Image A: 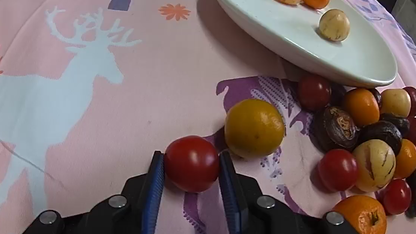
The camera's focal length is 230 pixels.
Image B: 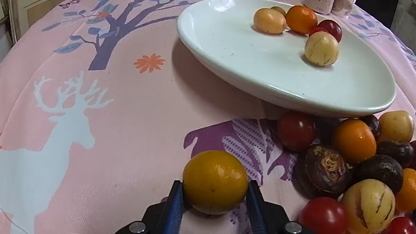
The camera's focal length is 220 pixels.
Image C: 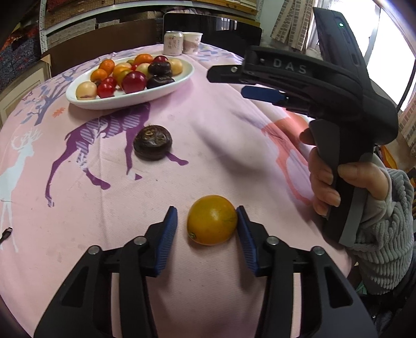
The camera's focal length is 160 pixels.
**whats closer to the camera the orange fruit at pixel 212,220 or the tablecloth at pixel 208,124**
The nearer one is the orange fruit.

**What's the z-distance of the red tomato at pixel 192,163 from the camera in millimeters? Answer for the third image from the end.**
It's roughly 110 mm from the lens.

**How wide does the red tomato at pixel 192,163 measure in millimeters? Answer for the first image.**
I'd estimate 28 mm.

